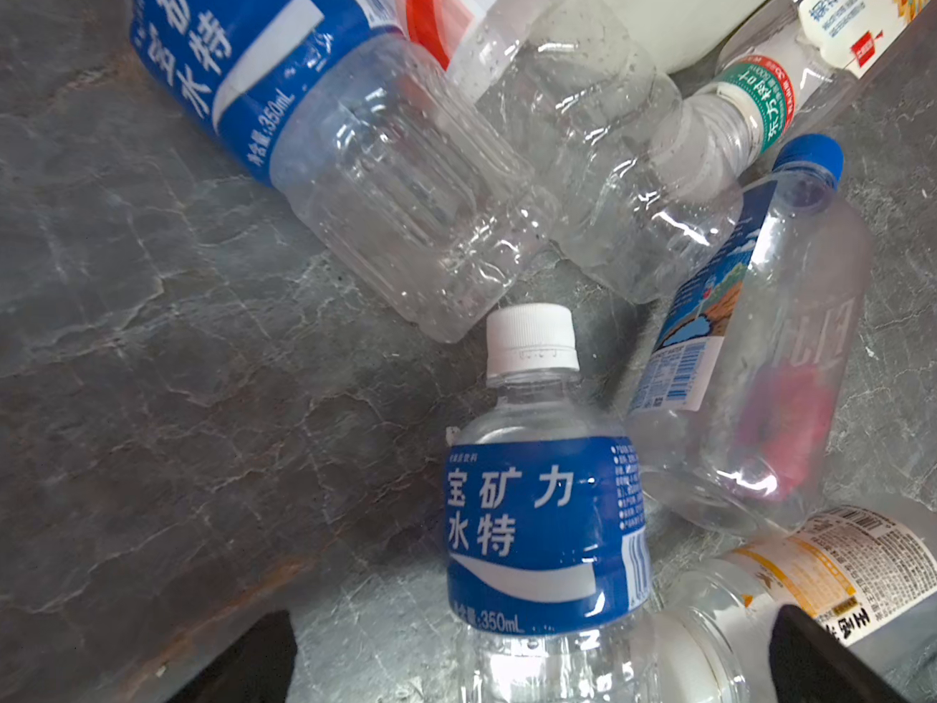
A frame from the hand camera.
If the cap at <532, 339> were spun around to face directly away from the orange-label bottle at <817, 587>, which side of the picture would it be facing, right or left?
left

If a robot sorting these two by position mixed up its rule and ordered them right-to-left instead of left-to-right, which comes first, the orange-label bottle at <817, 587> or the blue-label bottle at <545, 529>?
the orange-label bottle

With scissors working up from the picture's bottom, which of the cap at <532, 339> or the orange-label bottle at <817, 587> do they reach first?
the orange-label bottle

